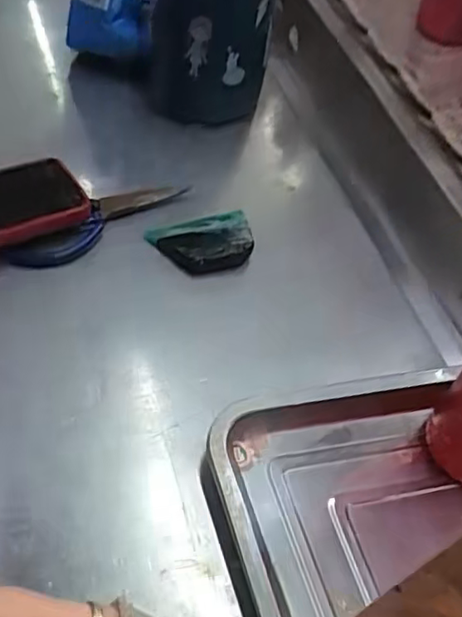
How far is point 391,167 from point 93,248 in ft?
1.03

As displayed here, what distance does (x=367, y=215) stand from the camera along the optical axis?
2.339 ft

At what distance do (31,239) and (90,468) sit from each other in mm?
221

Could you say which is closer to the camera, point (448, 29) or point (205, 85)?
point (205, 85)

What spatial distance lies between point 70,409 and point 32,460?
47 mm

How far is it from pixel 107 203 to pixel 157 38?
0.768 feet

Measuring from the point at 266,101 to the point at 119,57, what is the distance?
238 mm

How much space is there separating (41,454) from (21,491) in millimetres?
30

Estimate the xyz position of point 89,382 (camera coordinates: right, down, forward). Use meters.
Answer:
(-0.102, 0.055, 0.419)

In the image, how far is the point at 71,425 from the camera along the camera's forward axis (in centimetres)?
39.2

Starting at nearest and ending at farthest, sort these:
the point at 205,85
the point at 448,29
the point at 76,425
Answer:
the point at 76,425, the point at 205,85, the point at 448,29

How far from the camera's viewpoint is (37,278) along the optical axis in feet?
1.61

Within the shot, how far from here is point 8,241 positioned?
0.49 m

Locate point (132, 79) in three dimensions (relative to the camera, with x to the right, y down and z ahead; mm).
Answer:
(-116, -227, 732)

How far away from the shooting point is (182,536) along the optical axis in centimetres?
34.8

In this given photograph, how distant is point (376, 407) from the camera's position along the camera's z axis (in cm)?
44.1

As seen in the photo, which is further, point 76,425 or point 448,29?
point 448,29

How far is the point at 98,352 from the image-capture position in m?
0.44

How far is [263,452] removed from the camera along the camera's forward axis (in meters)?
0.40

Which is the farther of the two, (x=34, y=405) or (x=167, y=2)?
(x=167, y=2)

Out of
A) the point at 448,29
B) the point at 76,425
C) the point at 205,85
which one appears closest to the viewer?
the point at 76,425

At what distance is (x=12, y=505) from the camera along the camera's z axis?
1.124 feet

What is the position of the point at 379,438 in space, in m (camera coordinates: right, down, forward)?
(0.101, 0.096, 0.428)
